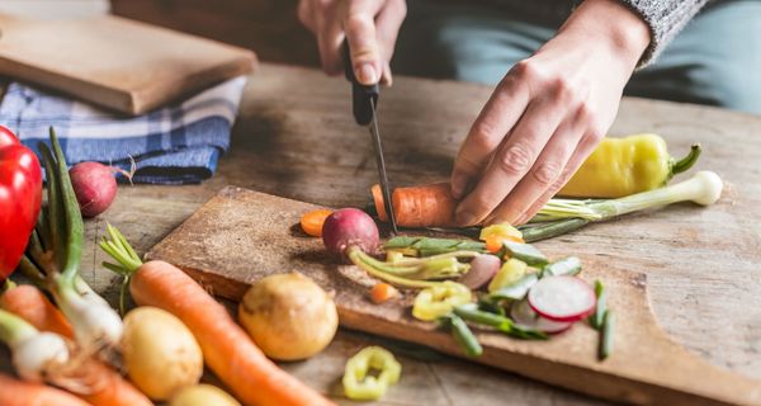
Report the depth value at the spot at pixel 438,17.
121.9 cm

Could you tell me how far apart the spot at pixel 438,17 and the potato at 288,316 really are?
52.8 cm

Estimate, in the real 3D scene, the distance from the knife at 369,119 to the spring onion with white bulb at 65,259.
23.6 cm

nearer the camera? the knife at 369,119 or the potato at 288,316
The potato

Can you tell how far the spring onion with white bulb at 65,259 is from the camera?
80.5 cm

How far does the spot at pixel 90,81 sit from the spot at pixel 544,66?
40.9 cm

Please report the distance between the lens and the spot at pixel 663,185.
95.8 cm

